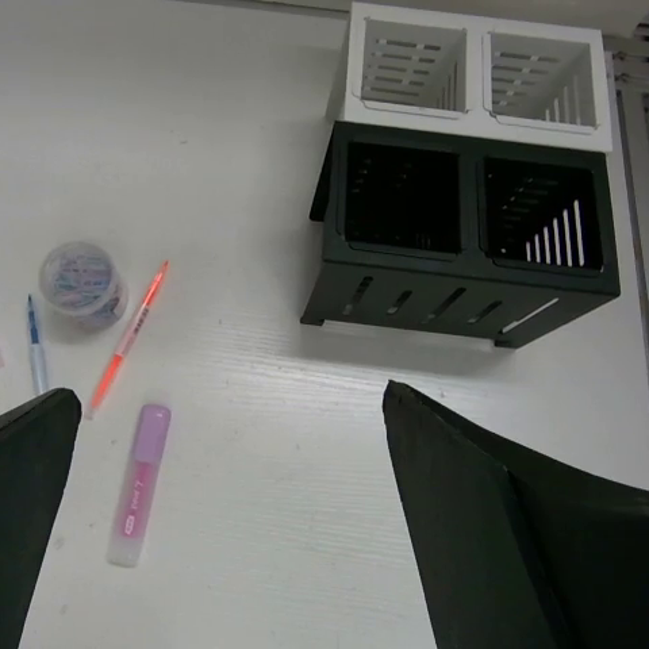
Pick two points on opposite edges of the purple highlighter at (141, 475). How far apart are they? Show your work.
Physical size ≈ 12.2 cm
Edges: (121, 566), (157, 404)
Apparent size = √((157 − 121)² + (566 − 404)²) = 166 px
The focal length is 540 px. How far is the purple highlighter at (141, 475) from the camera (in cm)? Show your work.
Distance = focal length × physical size / apparent size = 540 × 12.2 / 166 = 39.7 cm
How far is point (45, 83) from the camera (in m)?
0.52
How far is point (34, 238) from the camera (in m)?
0.47
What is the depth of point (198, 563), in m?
0.40
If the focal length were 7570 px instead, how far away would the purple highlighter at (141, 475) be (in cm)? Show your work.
Distance = focal length × physical size / apparent size = 7570 × 12.2 / 166 = 556.3 cm
